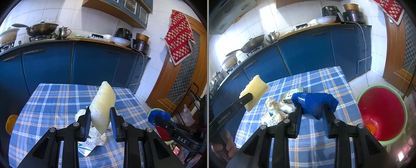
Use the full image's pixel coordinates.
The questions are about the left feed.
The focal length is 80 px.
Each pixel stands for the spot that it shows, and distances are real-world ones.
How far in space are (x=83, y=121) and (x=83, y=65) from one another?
22.84 inches

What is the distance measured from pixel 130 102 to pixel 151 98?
3.606 ft

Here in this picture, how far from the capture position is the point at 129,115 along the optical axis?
0.31 meters

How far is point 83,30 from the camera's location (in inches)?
32.79

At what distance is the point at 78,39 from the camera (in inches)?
17.15

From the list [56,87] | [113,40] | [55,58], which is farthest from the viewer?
[113,40]

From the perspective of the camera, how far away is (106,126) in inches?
4.21

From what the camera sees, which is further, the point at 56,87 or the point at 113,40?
the point at 113,40

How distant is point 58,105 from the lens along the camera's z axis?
0.29 m

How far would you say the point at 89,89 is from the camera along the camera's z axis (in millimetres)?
424

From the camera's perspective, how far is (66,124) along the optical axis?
0.748 ft

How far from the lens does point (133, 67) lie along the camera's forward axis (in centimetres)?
100.9

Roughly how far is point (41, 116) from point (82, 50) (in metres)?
0.50

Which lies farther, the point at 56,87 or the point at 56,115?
the point at 56,87

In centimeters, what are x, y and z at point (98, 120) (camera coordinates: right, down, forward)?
(-0.5, 4.3, 10.1)

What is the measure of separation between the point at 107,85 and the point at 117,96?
28.9 cm

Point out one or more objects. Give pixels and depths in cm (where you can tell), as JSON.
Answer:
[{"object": "pale yellow mesh sponge", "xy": [102, 107]}, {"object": "wooden door", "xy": [181, 80]}, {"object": "wire rack", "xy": [192, 95]}, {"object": "checked tablecloth", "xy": [52, 103], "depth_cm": 28.6}, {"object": "blue cloth", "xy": [159, 114], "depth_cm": 14.9}, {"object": "wok", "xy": [41, 29]}]

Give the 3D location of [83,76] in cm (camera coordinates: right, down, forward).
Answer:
(-15.5, -10.1, 65.9)
